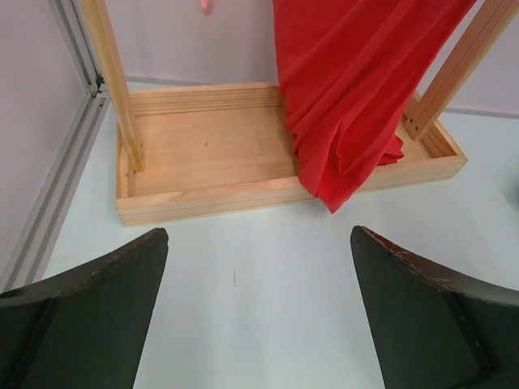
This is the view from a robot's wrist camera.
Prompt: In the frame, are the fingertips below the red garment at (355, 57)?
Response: Yes.

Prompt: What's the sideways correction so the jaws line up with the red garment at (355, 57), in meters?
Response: Right by 0.107m.

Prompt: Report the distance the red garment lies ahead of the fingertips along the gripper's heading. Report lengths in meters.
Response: 0.261m.

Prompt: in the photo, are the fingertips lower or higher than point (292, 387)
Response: Higher.

